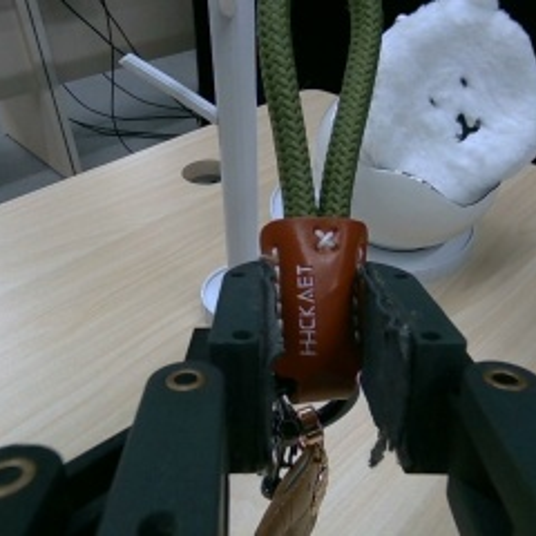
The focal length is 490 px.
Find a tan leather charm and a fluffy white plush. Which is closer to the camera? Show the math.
Tan leather charm: pixel (313, 246), depth ≈ 9.3 cm
Fluffy white plush: pixel (458, 112), depth ≈ 31.6 cm
Comparison: 9.3 < 31.6
Answer: tan leather charm
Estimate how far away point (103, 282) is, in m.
0.350
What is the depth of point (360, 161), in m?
0.302
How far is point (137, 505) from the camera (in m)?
0.047
